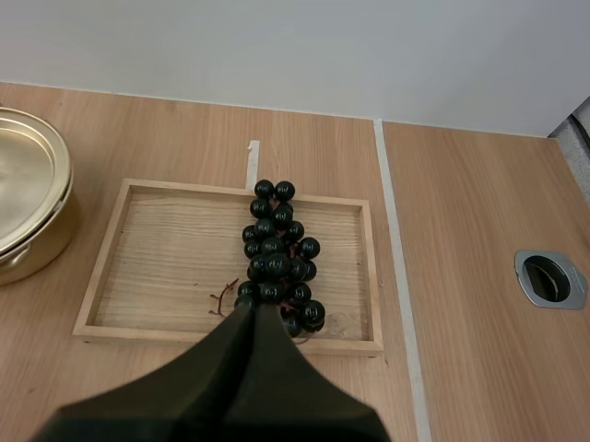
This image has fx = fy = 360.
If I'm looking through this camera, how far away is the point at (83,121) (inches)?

around 17.0 inches

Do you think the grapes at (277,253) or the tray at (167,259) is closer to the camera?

the grapes

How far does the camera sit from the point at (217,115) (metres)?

around 0.462 metres

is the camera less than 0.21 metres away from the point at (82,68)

no

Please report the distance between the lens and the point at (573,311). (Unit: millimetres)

around 383 millimetres

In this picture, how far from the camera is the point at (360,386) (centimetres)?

around 32.0 centimetres

